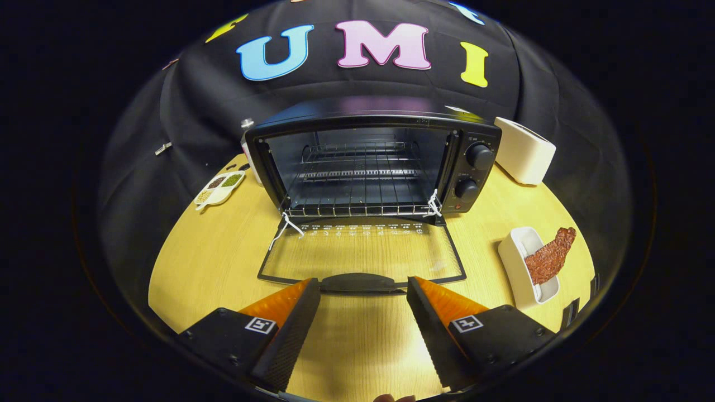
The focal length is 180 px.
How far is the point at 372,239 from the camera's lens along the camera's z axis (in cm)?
28.3

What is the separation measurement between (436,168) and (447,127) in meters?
0.088

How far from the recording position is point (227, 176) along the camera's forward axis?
1.469 ft

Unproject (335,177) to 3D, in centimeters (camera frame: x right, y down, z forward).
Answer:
(-5.7, -7.3, 37.0)

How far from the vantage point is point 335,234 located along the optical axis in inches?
11.59

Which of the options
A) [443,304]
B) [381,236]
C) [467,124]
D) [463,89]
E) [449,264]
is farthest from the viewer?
[463,89]

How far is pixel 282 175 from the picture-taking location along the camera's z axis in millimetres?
258

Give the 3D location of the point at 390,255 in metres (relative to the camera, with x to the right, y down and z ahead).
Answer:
(0.041, 0.079, 0.258)

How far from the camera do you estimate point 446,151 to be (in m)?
0.215

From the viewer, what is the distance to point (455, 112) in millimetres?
203

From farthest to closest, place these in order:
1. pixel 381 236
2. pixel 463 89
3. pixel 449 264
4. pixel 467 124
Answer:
1. pixel 463 89
2. pixel 381 236
3. pixel 449 264
4. pixel 467 124

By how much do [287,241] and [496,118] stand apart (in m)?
0.681

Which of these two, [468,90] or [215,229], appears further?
[468,90]

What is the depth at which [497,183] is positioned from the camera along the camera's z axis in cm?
37.4

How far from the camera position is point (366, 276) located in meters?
0.223

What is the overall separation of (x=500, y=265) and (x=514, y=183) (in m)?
0.312

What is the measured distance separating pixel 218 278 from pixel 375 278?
0.278 meters

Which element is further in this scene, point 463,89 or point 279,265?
point 463,89

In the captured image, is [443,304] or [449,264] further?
[449,264]

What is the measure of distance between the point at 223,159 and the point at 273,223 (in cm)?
63.2

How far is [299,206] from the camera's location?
0.286 meters

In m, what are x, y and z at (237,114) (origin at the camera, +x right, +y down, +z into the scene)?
(-0.522, -0.449, 0.527)

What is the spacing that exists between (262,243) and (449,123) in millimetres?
351
